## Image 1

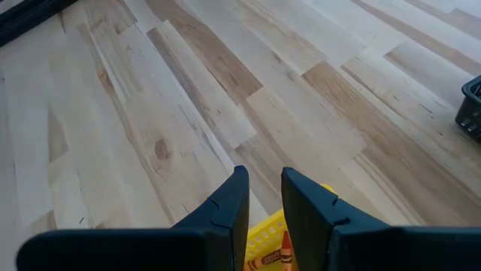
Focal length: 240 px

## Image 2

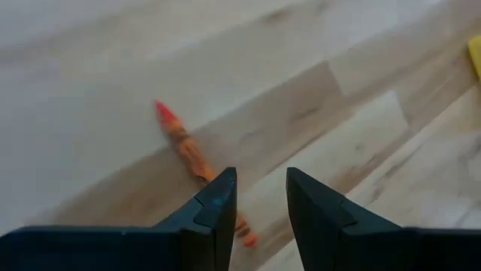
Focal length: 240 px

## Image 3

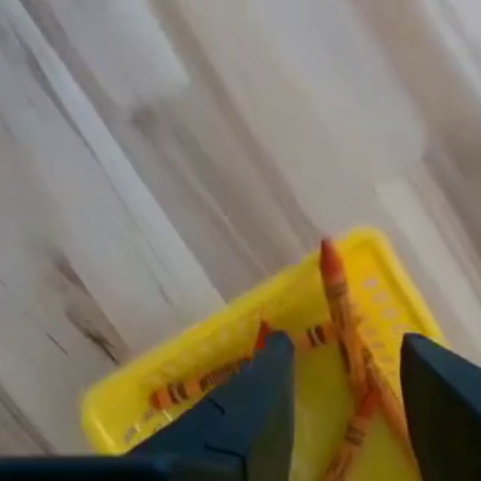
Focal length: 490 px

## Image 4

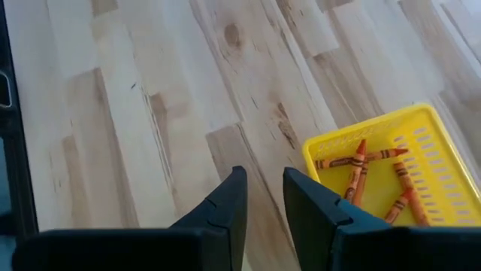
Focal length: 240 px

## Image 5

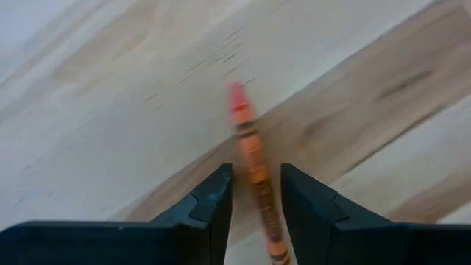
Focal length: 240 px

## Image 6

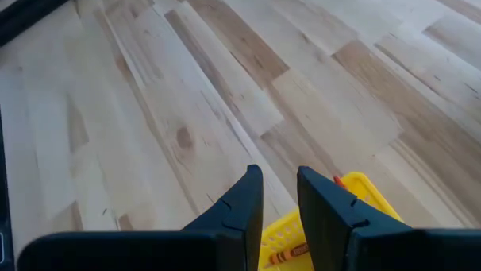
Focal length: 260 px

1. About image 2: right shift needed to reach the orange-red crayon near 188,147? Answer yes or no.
no
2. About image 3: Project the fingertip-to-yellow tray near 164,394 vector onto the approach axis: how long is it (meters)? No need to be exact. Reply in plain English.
0.07 m forward.
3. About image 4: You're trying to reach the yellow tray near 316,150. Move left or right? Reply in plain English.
Right, as far as I can tell.
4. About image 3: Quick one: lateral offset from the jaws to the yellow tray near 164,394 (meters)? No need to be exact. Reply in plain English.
Best guess: 0.07 m left.
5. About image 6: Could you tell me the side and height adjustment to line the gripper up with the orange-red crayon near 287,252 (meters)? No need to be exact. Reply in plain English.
Just 0.01 m right and 0.12 m down.
